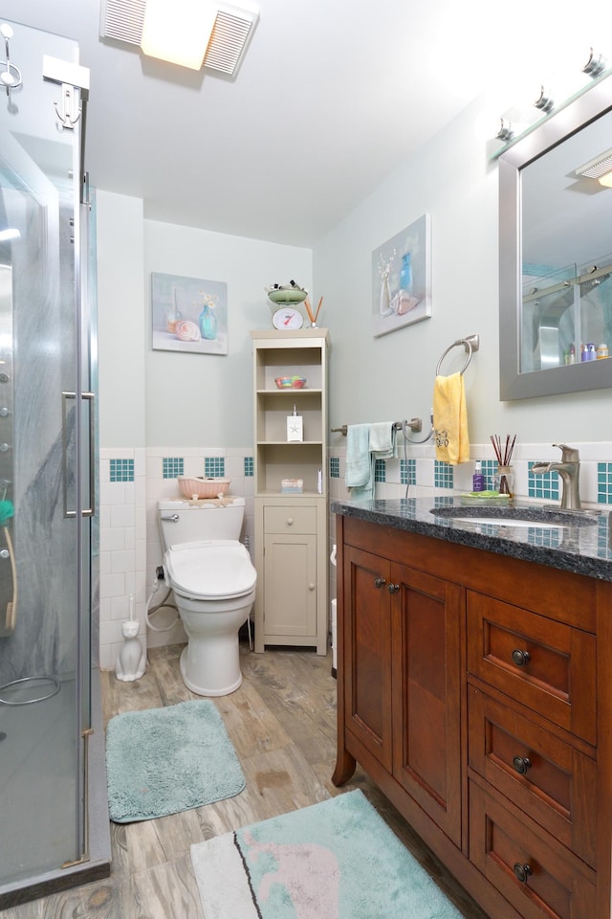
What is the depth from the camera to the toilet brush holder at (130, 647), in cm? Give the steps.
Opposite edges: (137, 619), (127, 682)
Real size across the view: about 31.1 cm
Size in pixels = sqrt((137 - 127)^2 + (682 - 619)^2) = 64 px
Focal length: about 500 px
Distance = focal length * real size / size in pixels = 500 * 31.1 / 64 = 243.0 cm
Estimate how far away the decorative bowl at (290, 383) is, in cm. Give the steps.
Opposite edges: (274, 382), (306, 382)
Real size across the view: about 18.0 cm
Size in pixels = 306 - 274 = 32 px
Distance = focal length * real size / size in pixels = 500 * 18.0 / 32 = 281.2 cm
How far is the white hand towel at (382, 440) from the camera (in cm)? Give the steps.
Opposite edges: (382, 422), (382, 459)
Real size across the view: about 17.0 cm
Size in pixels = 459 - 422 = 37 px
Distance = focal length * real size / size in pixels = 500 * 17.0 / 37 = 229.7 cm
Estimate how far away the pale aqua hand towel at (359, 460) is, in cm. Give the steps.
Opposite edges: (358, 424), (358, 488)
Real size across the view: about 30.7 cm
Size in pixels = 488 - 424 = 64 px
Distance = focal length * real size / size in pixels = 500 * 30.7 / 64 = 239.8 cm
